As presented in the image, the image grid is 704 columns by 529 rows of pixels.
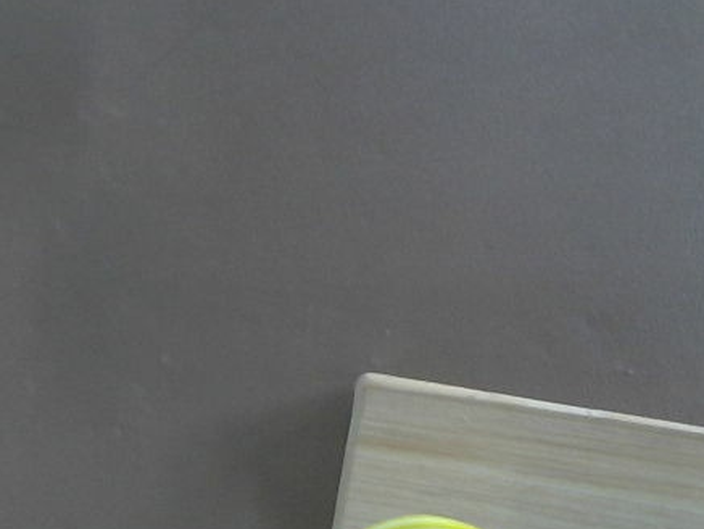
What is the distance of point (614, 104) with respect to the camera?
241 millimetres

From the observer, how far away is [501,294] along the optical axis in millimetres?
229

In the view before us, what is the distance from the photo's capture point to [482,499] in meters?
0.195

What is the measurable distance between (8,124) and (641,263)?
0.695ft

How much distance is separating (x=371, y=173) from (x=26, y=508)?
5.75 inches

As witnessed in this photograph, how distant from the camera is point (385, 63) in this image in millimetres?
249

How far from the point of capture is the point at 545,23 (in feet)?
0.815

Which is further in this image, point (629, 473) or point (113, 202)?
point (113, 202)

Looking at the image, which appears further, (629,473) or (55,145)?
(55,145)

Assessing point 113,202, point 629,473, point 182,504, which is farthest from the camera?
point 113,202

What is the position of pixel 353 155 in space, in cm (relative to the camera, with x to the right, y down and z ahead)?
(0.1, -3.6, 24.2)

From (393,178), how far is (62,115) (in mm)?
114

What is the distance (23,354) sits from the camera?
235mm

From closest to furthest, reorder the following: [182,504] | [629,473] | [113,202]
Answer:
1. [629,473]
2. [182,504]
3. [113,202]

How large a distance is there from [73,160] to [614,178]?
176 millimetres

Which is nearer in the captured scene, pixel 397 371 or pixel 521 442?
pixel 521 442

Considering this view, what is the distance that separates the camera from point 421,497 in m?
0.195

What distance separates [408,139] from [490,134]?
2.7 centimetres

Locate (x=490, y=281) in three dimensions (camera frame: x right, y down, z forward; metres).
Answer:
(0.043, 0.005, 0.230)

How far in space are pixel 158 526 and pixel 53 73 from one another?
154 millimetres

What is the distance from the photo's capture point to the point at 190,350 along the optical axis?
0.759 ft

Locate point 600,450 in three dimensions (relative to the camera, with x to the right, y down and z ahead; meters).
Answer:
(0.066, 0.049, 0.197)

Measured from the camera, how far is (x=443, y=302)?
229 mm
